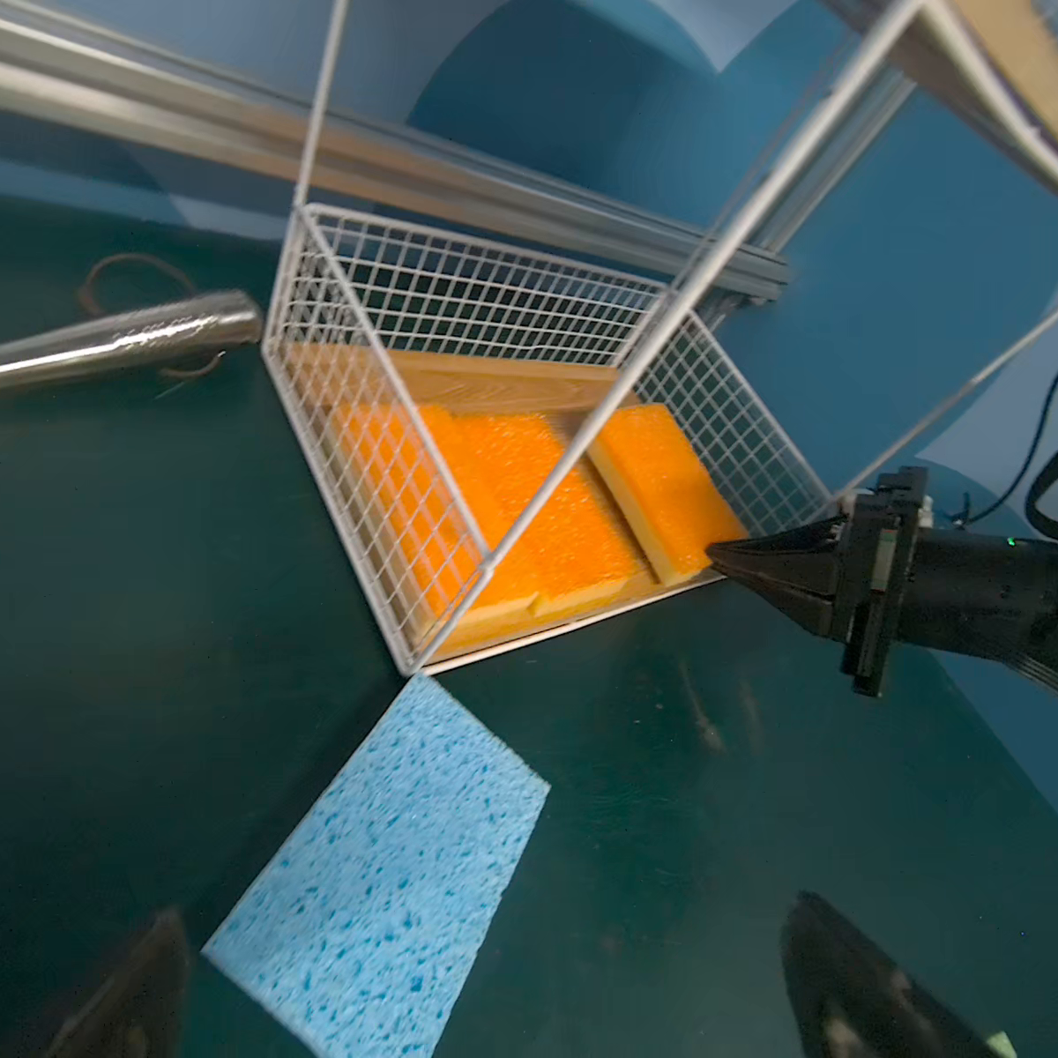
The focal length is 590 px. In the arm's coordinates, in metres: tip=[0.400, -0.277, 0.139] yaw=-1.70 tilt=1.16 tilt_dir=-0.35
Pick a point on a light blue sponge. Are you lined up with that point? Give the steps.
Light blue sponge: at (350, 938)
Going straight down, the gripper lands at: (305, 985)
Offset right in the image ~ 0.011 m
Offset up in the image ~ 0.013 m
Image right, in the arm's axes = (cos(yaw), sin(yaw)) = (cos(-1.70), sin(-1.70)) = (-0.129, -0.992)
Image up, in the arm's axes = (-sin(yaw), cos(yaw)) = (0.992, -0.129)
Move = offset right * image right + offset up * image up = 0.011 * (-0.129, -0.992) + 0.013 * (0.992, -0.129) = (0.011, -0.013) m
Target = tip + move = (0.400, -0.277) + (0.011, -0.013) = (0.411, -0.290) m
Length of the move = sqrt(0.011**2 + (-0.013)**2) = 0.017 m
Lined up (within 0.02 m)? 0.017 < 0.02, so yes
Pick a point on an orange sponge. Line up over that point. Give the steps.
Orange sponge: at (680, 516)
Going straight down, the gripper lands at: (305, 985)
Offset right in the image ~ 0.177 m
Offset up in the image ~ 0.223 m
Image right, in the arm's axes = (cos(yaw), sin(yaw)) = (cos(-1.70), sin(-1.70)) = (-0.129, -0.992)
Image up, in the arm's axes = (-sin(yaw), cos(yaw)) = (0.992, -0.129)
Move = offset right * image right + offset up * image up = 0.177 * (-0.129, -0.992) + 0.223 * (0.992, -0.129) = (0.198, -0.204) m
Target = tip + move = (0.400, -0.277) + (0.198, -0.204) = (0.598, -0.481) m
Length of the move = sqrt(0.198**2 + (-0.204)**2) = 0.284 m
Already lined up (within 0.02 m)? 0.284 >= 0.02, so no
